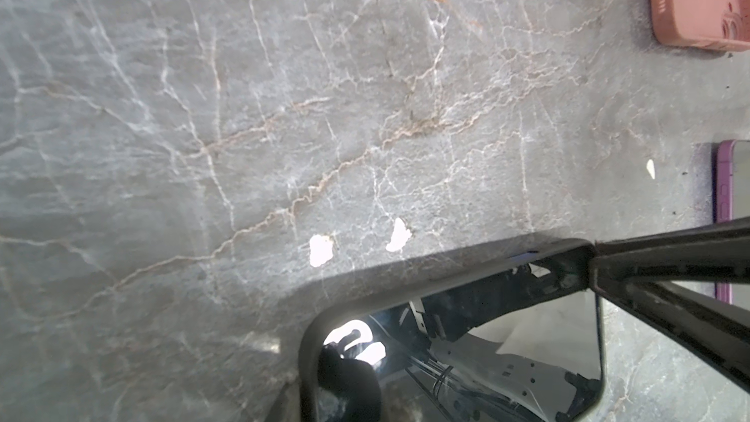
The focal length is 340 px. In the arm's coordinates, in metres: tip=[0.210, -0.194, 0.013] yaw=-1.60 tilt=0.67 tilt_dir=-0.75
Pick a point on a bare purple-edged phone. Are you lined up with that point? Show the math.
Bare purple-edged phone: at (738, 183)
Where the gripper would land if it went straight down: (330, 395)
Gap right in the picture ≈ 0.329 m
Gap up in the picture ≈ 0.068 m
Picture right, in the arm's axes = (cos(yaw), sin(yaw)) = (cos(-1.60), sin(-1.60)) = (-0.029, -1.000)
Picture up, in the arm's axes = (-sin(yaw), cos(yaw)) = (1.000, -0.029)
Move = gap right · picture right + gap up · picture up = 0.329 · (-0.029, -1.000) + 0.068 · (1.000, -0.029) = (0.058, -0.331) m
Target = tip + move = (0.210, -0.194) + (0.058, -0.331) = (0.268, -0.525) m
Distance to move = √(0.058² + (-0.331)²) = 0.336 m
Lined up (within 0.02 m)? 0.336 ≥ 0.02, so no
